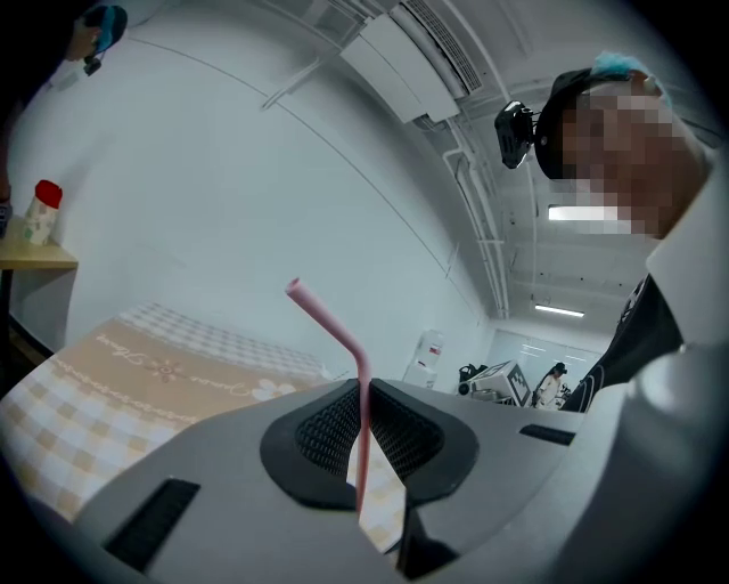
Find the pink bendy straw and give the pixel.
(344, 341)

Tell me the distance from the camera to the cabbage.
I don't see a cabbage.

